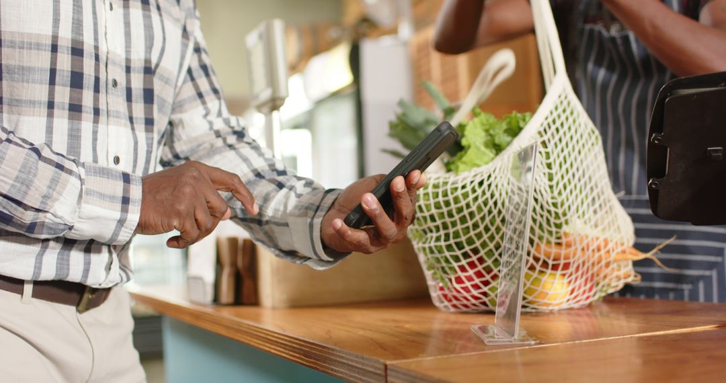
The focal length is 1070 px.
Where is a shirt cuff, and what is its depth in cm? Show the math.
Position in the image: (107, 205)
Opposite edges: (102, 242), (111, 168)
Size in pixels = √((111 − 102)² + (242 − 168)²) = 75 px
True size ≈ 7.7 cm
Depth = focal length × true size / size in pixels = 1070 × 7.7 / 75 = 109.9 cm
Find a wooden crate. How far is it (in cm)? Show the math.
Position in the image: (341, 279)
Opposite edges: (259, 285), (423, 273)
Size in pixels = √((423 − 259)² + (285 − 273)²) = 164 px
True size ≈ 25.1 cm
Depth = focal length × true size / size in pixels = 1070 × 25.1 / 164 = 163.8 cm
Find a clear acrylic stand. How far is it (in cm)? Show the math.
Position in the image: (513, 254)
Opposite edges: (503, 344), (528, 145)
Size in pixels = √((528 − 503)² + (344 − 145)²) = 201 px
True size ≈ 21.0 cm
Depth = focal length × true size / size in pixels = 1070 × 21.0 / 201 = 111.8 cm
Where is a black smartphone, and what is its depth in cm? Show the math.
Position in the image: (406, 167)
Opposite edges: (349, 226), (452, 127)
Size in pixels = √((452 − 349)² + (226 − 127)²) = 143 px
True size ≈ 15.3 cm
Depth = focal length × true size / size in pixels = 1070 × 15.3 / 143 = 114.5 cm
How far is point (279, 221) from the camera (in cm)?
136.1
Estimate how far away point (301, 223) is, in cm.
133.1
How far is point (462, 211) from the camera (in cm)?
134.3
